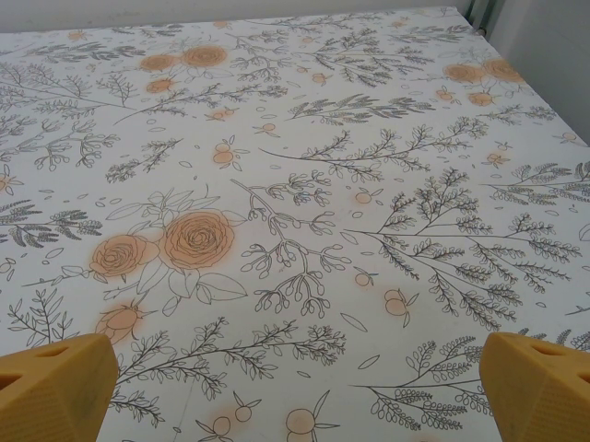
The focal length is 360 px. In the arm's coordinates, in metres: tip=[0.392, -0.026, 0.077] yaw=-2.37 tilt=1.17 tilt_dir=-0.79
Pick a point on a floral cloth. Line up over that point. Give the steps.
Floral cloth: pixel (298, 212)
Where the gripper would land: (300, 413)
Error right in the image ≈ 0.000 m
Error up in the image ≈ 0.103 m
Image right, in the arm's axes = (cos(yaw), sin(yaw)) = (cos(-2.37), sin(-2.37)) = (-0.717, -0.697)
Image up, in the arm's axes = (-sin(yaw), cos(yaw)) = (0.697, -0.717)
Move = error right × image right + error up × image up = 0.000 × (-0.717, -0.697) + 0.103 × (0.697, -0.717) = (0.072, -0.074) m
New position = tip + move = (0.392, -0.026) + (0.072, -0.074) = (0.464, -0.100) m
Distance to move = √(0.072² + (-0.074)²) = 0.103 m
Already lined up (within 0.02 m)? 0.103 ≥ 0.02, so no
